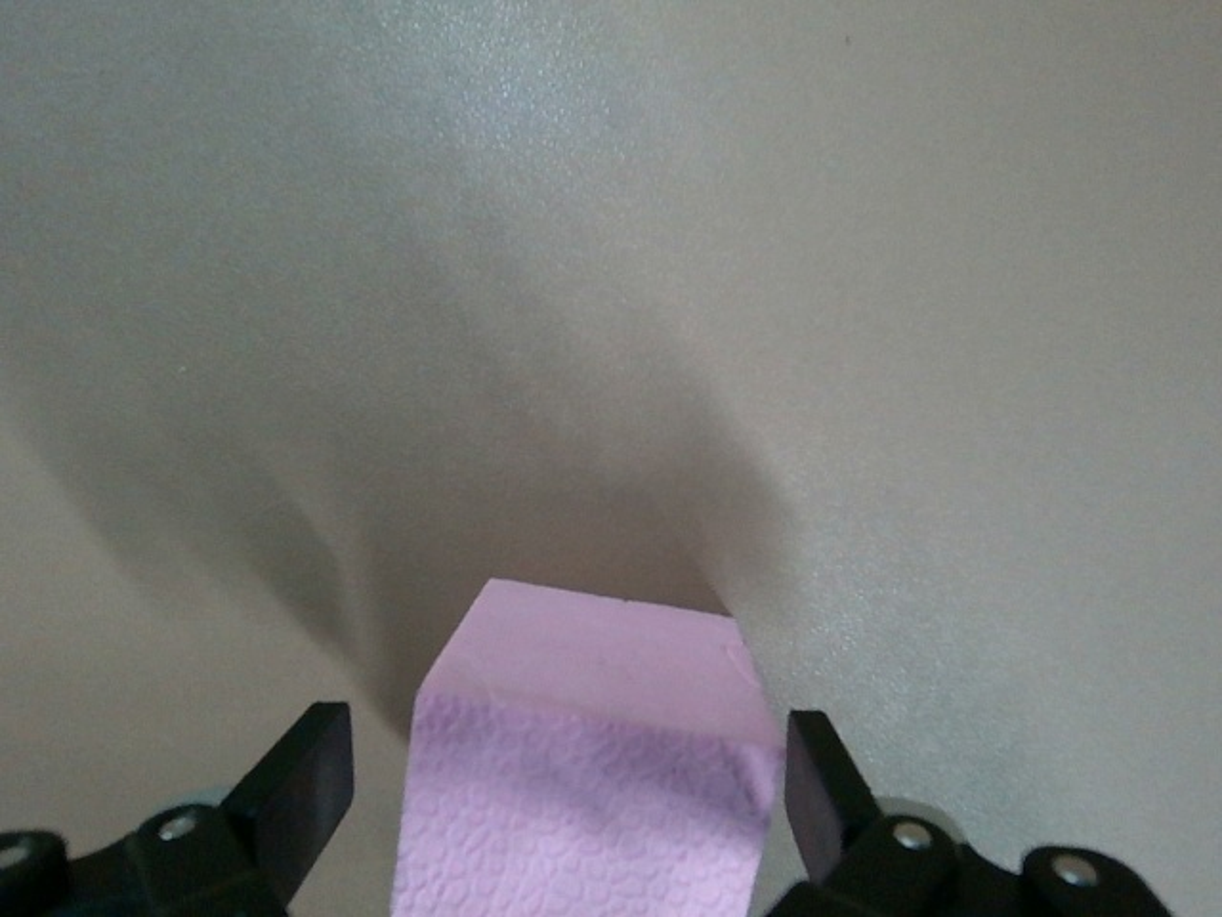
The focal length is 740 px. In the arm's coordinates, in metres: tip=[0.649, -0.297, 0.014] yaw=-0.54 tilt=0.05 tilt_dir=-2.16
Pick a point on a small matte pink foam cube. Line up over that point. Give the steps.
Small matte pink foam cube: pixel (596, 755)
Going straight down, the gripper lands at: (570, 746)
Gap right in the image ≈ 0.008 m
Gap up in the image ≈ 0.022 m
Image right, in the arm's axes = (cos(yaw), sin(yaw)) = (cos(-0.54), sin(-0.54)) = (0.858, -0.514)
Image up, in the arm's axes = (-sin(yaw), cos(yaw)) = (0.514, 0.858)
Move = gap right × image right + gap up × image up = 0.008 × (0.858, -0.514) + 0.022 × (0.514, 0.858) = (0.018, 0.015) m
Goal = tip + move = (0.649, -0.297) + (0.018, 0.015) = (0.667, -0.282) m
Distance to move = √(0.018² + 0.015²) = 0.023 m
Lined up already (within 0.02 m)? 0.023 ≥ 0.02, so no
